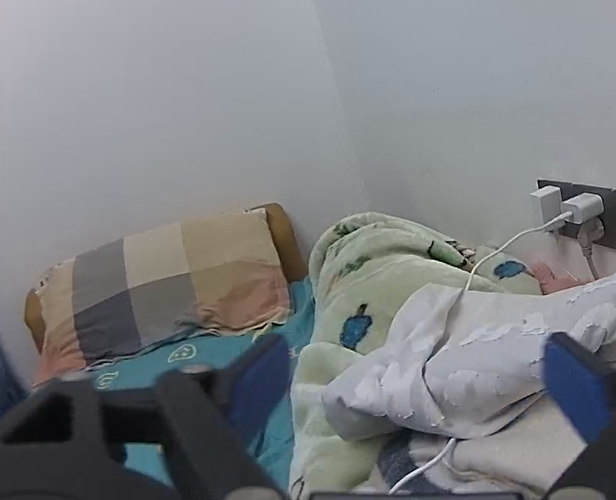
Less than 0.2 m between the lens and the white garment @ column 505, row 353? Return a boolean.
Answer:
False
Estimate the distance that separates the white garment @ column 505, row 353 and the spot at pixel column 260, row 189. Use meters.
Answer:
1.36 m.
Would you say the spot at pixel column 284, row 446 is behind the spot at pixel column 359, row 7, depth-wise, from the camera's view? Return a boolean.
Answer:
False
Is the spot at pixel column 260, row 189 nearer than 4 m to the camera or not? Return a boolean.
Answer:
True
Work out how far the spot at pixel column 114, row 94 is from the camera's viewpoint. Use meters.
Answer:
1.54 m.
